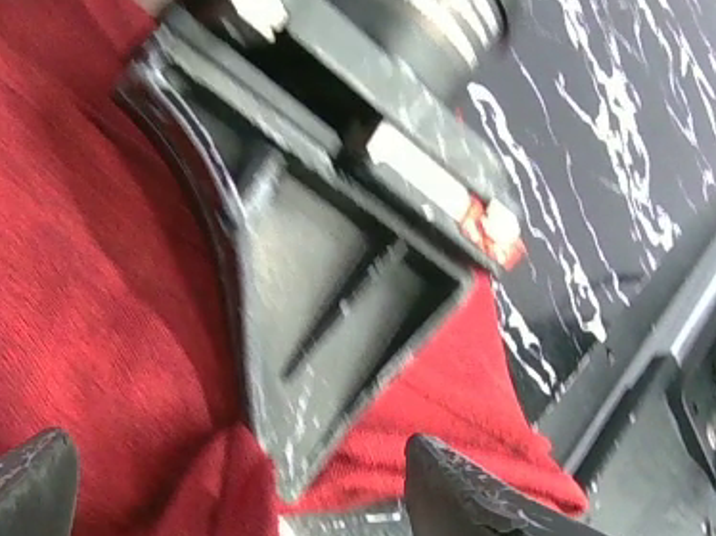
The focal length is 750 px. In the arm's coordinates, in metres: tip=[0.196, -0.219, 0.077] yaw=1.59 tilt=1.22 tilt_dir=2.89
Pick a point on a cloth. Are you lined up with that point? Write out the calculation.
Cloth: pixel (64, 274)
Going straight down, the gripper lands at: (116, 478)
Offset right in the image ≈ -0.018 m
Offset up in the image ≈ 0.053 m
Image right, in the arm's axes = (cos(yaw), sin(yaw)) = (cos(1.59), sin(1.59)) = (-0.019, 1.000)
Image up, in the arm's axes = (-sin(yaw), cos(yaw)) = (-1.000, -0.019)
Move = offset right * image right + offset up * image up = -0.018 * (-0.019, 1.000) + 0.053 * (-1.000, -0.019) = (-0.053, -0.019) m
Target = tip + move = (0.196, -0.219) + (-0.053, -0.019) = (0.143, -0.238) m
Distance to move = sqrt((-0.053)^2 + (-0.019)^2) = 0.056 m
Lined up (within 0.02 m)? 0.056 >= 0.02, so no
